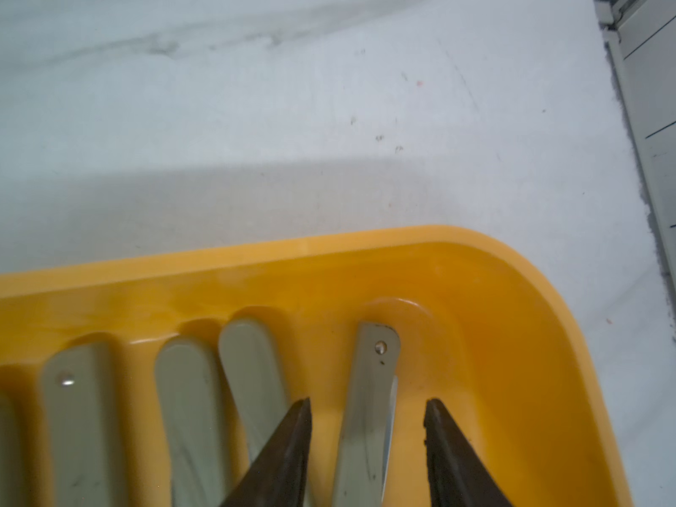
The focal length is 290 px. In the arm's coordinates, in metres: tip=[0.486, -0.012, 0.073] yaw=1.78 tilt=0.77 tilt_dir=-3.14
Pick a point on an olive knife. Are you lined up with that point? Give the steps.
Olive knife: at (375, 350)
Spot straight below the gripper: (356, 398)
Offset right in the picture ≈ 0.008 m
Offset up in the picture ≈ 0.019 m
Picture right, in the arm's axes = (cos(yaw), sin(yaw)) = (cos(1.78), sin(1.78)) = (-0.208, 0.978)
Picture up, in the arm's axes = (-sin(yaw), cos(yaw)) = (-0.978, -0.208)
Move = offset right * picture right + offset up * picture up = 0.008 * (-0.208, 0.978) + 0.019 * (-0.978, -0.208) = (-0.020, 0.004) m
Target = tip + move = (0.486, -0.012) + (-0.020, 0.004) = (0.466, -0.008) m
Distance to move = sqrt((-0.020)^2 + 0.004^2) = 0.02040 m
Lined up (within 0.02 m)? 0.02040 >= 0.02, so no
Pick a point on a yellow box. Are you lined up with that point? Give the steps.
Yellow box: at (500, 264)
Spot straight below the gripper: (356, 398)
Offset right in the picture ≈ 0.040 m
Offset up in the picture ≈ 0.046 m
Picture right, in the arm's axes = (cos(yaw), sin(yaw)) = (cos(1.78), sin(1.78)) = (-0.208, 0.978)
Picture up, in the arm's axes = (-sin(yaw), cos(yaw)) = (-0.978, -0.208)
Move = offset right * picture right + offset up * picture up = 0.040 * (-0.208, 0.978) + 0.046 * (-0.978, -0.208) = (-0.053, 0.030) m
Target = tip + move = (0.486, -0.012) + (-0.053, 0.030) = (0.433, 0.018) m
Distance to move = sqrt((-0.053)^2 + 0.030^2) = 0.061 m
Lined up (within 0.02 m)? 0.061 >= 0.02, so no
